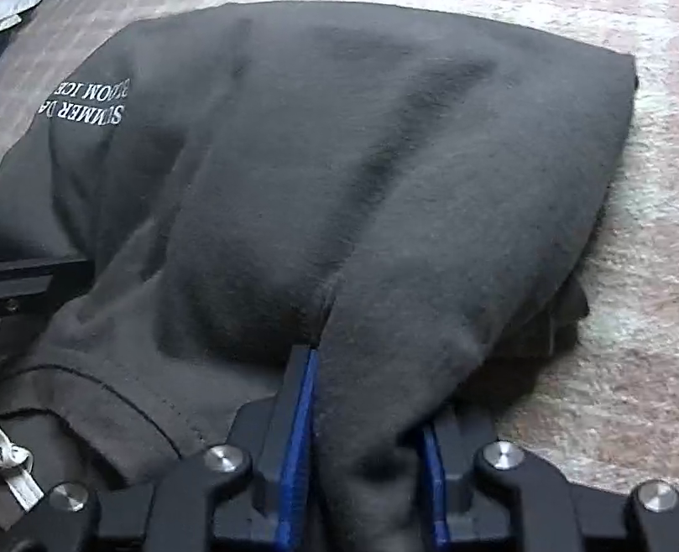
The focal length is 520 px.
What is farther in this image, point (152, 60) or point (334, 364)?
point (152, 60)

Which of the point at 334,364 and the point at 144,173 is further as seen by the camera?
the point at 144,173

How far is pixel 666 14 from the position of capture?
0.168m

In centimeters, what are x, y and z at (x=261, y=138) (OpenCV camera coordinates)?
(-2.2, -3.9, 14.3)

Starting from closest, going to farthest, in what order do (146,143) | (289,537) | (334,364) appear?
(289,537), (334,364), (146,143)

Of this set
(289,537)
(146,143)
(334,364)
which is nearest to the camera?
(289,537)

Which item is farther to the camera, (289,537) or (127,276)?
(127,276)

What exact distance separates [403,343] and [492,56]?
0.289 ft

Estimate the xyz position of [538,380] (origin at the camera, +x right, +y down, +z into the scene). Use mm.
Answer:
(57, 31, 139)

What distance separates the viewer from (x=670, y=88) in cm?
15.6

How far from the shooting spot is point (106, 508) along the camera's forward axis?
0.074 metres

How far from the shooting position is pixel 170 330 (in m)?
0.152

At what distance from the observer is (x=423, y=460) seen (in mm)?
91

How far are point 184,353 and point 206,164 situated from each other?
0.188ft

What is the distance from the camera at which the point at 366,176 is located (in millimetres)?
126

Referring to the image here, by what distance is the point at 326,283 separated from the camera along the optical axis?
122mm

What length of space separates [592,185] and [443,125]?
0.138 ft

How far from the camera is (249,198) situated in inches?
5.41

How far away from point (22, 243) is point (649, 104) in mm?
248

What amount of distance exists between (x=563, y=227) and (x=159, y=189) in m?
0.125

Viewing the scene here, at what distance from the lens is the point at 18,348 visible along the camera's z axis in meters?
0.173

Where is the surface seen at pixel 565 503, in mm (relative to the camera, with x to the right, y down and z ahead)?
(33, 35, 67)

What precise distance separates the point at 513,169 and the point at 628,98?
5.4cm
